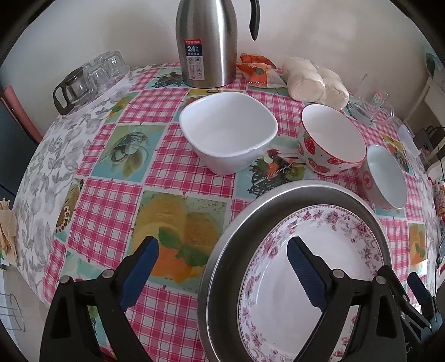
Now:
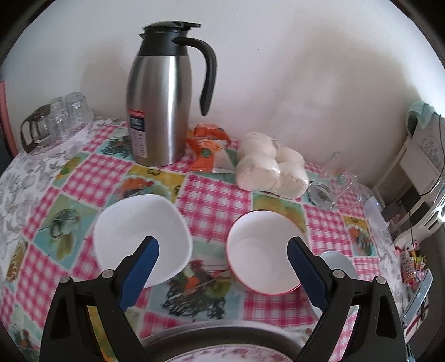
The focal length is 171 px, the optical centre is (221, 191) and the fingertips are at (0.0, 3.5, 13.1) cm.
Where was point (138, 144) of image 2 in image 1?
[196, 68]
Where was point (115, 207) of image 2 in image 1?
[196, 105]
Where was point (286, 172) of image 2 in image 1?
[330, 85]
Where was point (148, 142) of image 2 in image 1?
[204, 66]
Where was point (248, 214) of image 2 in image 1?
[311, 105]
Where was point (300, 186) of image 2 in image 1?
[343, 98]
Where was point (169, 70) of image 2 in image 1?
[217, 3]
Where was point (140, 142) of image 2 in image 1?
[197, 66]
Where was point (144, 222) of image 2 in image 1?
[227, 115]
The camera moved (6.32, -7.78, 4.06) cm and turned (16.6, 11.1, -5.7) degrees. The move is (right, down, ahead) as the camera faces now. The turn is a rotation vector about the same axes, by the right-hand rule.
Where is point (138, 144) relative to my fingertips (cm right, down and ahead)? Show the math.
Match in image 1: (196, 68)
Lens distortion: too large to triangulate
Estimated depth ~ 28.0 cm
Right of the camera ~ -15.2 cm
Down from the camera ~ -8.7 cm
Offset = (right, down, depth) - fingertips = (-15.2, -8.7, 28.0) - (0.0, 3.5, 13.1) = (-15.2, -12.2, 14.9) cm
Between the fingers? no
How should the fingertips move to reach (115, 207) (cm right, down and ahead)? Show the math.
Match in image 1: (196, 105)
Lens distortion: too large to triangulate
Estimated depth ~ 17.8 cm
Right of the camera ~ -12.9 cm
Down from the camera ~ 2.0 cm
Offset = (right, down, depth) - fingertips = (-12.9, 2.0, 17.8) - (0.0, 3.5, 13.1) = (-12.9, -1.5, 4.7) cm
Between the fingers? no
